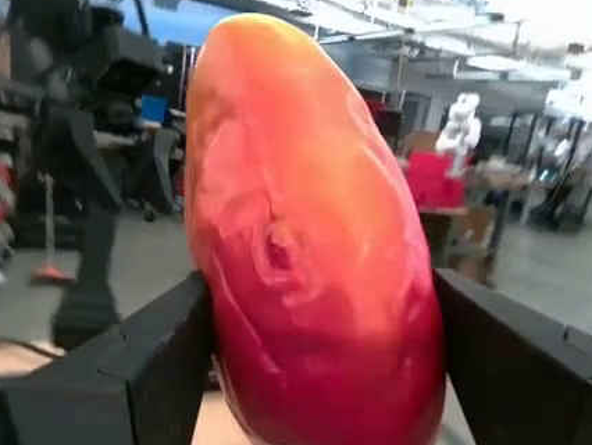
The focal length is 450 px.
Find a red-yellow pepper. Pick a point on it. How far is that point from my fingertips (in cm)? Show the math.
Where the fingertips would meet: pixel (320, 286), depth: about 10.9 cm
Red-yellow pepper: pixel (309, 235), depth: about 8.7 cm
Ahead = object depth - fingertip depth = 8.7 - 10.9 = -2.2 cm
Right of the fingertips: about -0.4 cm
Down from the fingertips: about -1.3 cm
Total distance = sqrt(ahead^2 + right^2 + down^2) = sqrt((-2.2)^2 + (-0.4)^2 + (-1.3)^2) = 2.6 cm
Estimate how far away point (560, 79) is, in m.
4.87
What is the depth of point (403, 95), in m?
5.33
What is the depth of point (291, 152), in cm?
9.3
